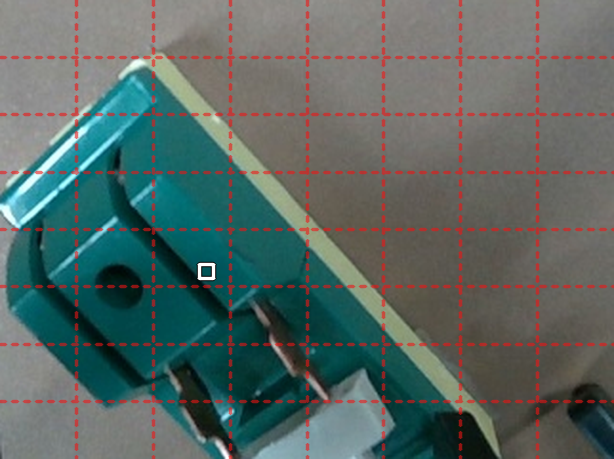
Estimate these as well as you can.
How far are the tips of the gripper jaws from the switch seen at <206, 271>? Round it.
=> 5 cm
